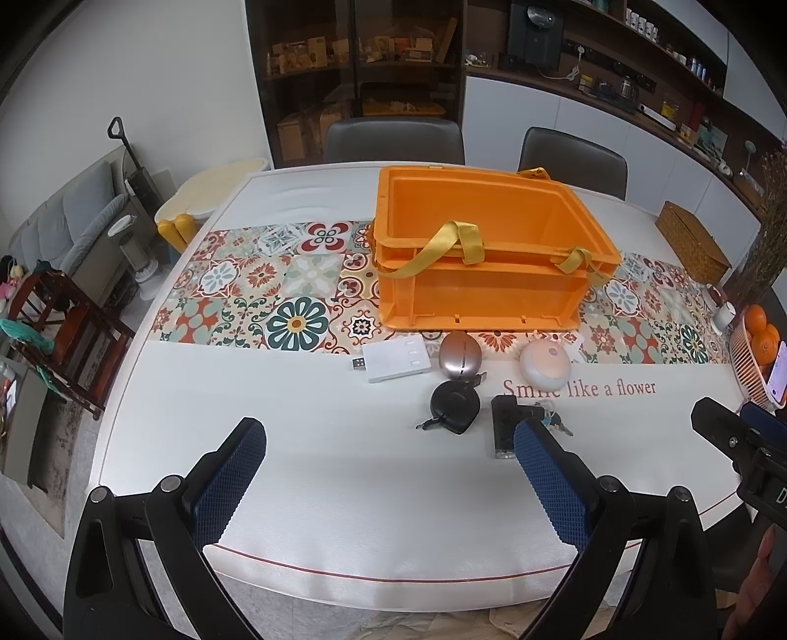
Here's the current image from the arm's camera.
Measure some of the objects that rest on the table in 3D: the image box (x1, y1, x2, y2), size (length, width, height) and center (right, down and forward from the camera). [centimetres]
1. pink round device: [519, 339, 571, 392]; [6.5, 6.3, 3.4]; [18.8, 5.8, 34.3] cm

